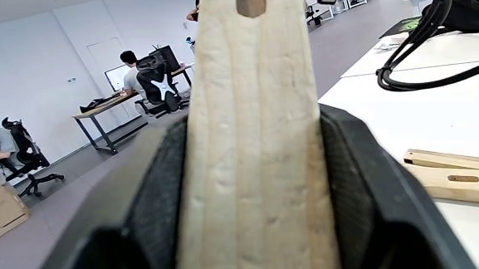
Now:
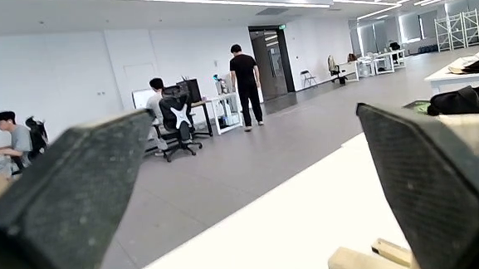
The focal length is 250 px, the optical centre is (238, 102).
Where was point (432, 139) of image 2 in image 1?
on the gripper
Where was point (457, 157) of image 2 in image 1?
on the gripper
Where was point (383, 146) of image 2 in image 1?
on the gripper
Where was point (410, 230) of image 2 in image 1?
on the gripper
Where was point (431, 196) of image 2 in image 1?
on the gripper
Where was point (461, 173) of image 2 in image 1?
on the gripper
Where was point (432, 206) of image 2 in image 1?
on the gripper
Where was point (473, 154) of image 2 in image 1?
on the gripper
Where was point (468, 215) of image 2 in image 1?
on the gripper
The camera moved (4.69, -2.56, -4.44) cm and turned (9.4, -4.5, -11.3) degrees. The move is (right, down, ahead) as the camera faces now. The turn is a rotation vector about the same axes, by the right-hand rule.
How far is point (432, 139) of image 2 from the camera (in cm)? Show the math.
Match in image 1: it moves with the camera, so can't triangulate
Depth ≈ 5.8 cm
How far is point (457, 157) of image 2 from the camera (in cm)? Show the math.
Match in image 1: it moves with the camera, so can't triangulate
Depth ≈ 5.3 cm
